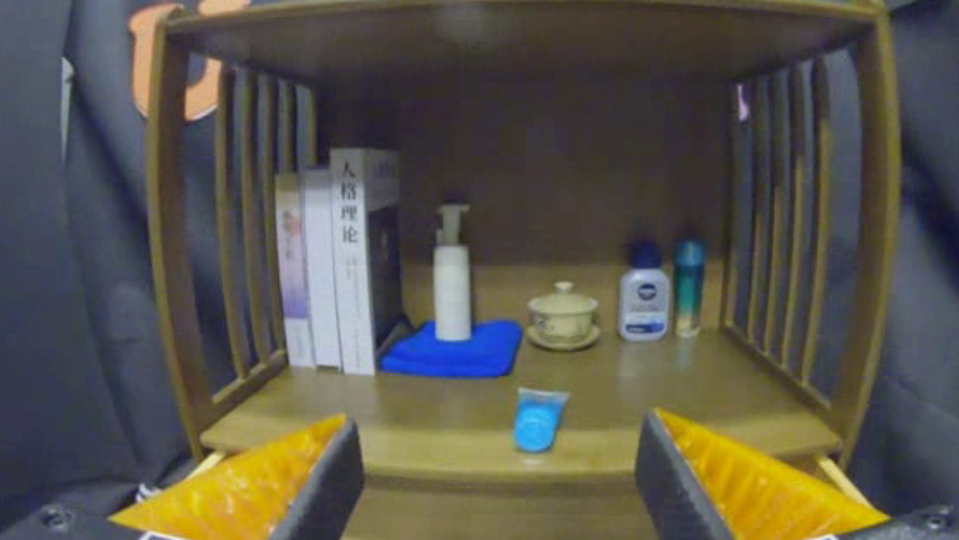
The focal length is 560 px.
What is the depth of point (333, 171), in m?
0.537
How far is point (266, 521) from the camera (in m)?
0.088
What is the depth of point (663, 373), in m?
0.550
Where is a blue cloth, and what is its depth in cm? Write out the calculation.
Pixel: (425, 357)
Endpoints: (392, 348), (518, 348)
Size in the image = 518 - 392 = 126 px
True size: about 14.0 cm
Depth = focal length * true size / size in the image = 560 * 14.0 / 126 = 62.2 cm
